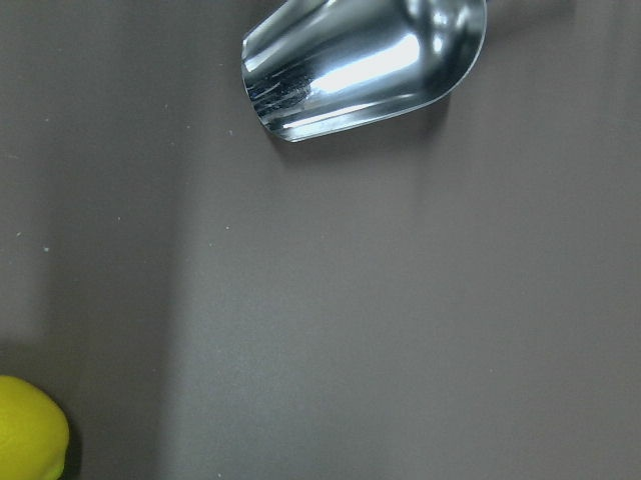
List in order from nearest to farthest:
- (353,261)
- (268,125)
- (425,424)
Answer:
(268,125) < (353,261) < (425,424)

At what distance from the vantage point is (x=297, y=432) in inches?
13.41

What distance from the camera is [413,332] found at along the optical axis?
33.8 centimetres

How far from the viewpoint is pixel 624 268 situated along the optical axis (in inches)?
13.61

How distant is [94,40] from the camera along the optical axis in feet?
0.96

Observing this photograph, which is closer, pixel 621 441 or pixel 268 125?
pixel 268 125

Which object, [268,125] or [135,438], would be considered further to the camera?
[135,438]

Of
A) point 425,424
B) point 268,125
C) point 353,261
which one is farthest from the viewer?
point 425,424

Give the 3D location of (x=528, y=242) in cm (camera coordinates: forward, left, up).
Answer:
(33.6, -15.0, -0.3)

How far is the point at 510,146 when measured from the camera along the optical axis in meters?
0.33

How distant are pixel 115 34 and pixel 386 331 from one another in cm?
26.9

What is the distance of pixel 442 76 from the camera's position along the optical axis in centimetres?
28.1

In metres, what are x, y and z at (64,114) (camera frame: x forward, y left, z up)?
(0.297, 0.165, 0.080)

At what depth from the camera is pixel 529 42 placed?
317 millimetres

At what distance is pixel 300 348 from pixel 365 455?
9.8 centimetres

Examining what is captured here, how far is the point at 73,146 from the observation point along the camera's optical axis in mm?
300

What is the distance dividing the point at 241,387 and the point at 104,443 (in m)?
0.10

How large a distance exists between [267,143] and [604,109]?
23.9 centimetres

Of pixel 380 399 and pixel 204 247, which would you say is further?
pixel 380 399

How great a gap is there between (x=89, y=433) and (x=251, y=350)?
12.9 centimetres

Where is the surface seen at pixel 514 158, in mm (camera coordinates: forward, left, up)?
(327, -136, 57)

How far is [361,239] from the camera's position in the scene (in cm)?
32.5

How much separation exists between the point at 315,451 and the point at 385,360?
0.09m
